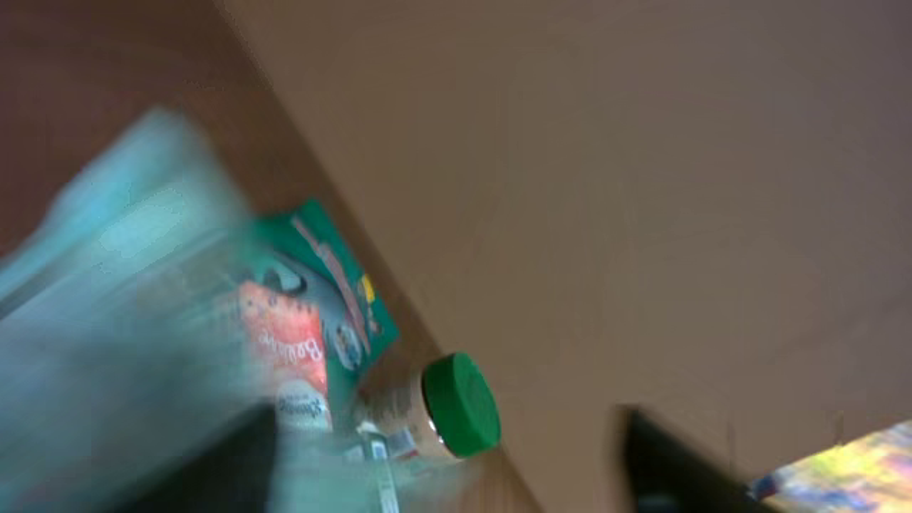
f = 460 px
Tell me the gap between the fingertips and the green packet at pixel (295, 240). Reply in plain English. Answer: Straight-line range from the fingertips to the green packet at pixel (295, 240): 24.4 centimetres.
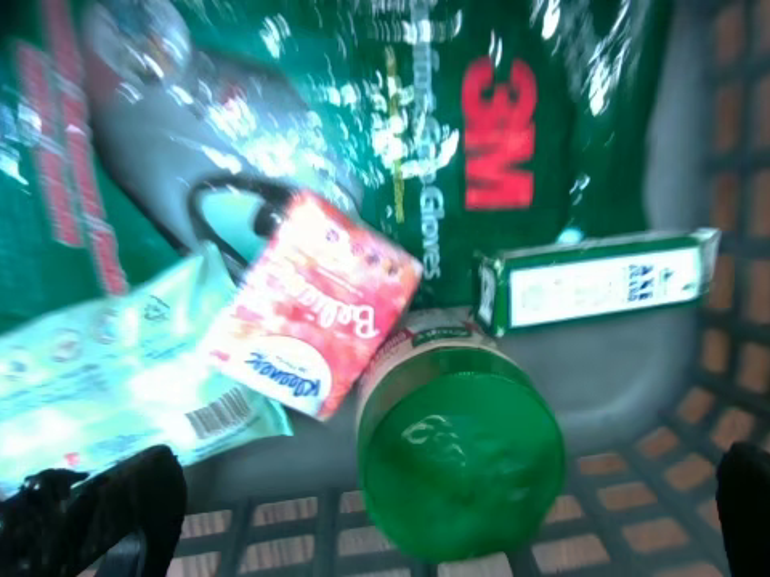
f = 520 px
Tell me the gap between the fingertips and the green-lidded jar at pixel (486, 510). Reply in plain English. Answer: Straight-line range from the fingertips to the green-lidded jar at pixel (486, 510): 5.4 centimetres.
